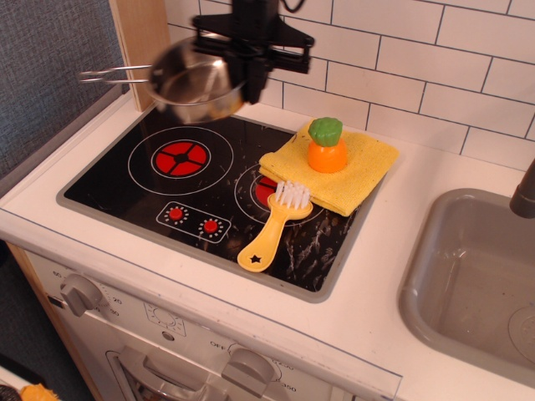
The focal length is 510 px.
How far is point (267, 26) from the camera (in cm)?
40.2
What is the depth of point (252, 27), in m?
0.398
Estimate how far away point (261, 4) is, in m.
0.380
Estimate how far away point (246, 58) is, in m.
0.431
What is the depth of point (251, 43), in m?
0.408
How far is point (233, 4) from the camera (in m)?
0.387
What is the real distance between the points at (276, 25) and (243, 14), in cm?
3.8
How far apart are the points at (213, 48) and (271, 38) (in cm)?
5.5
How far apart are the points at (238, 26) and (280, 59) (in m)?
0.045
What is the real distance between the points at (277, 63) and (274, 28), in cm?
2.7
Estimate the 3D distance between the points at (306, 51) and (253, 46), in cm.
4.8
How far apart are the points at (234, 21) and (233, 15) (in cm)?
0.5
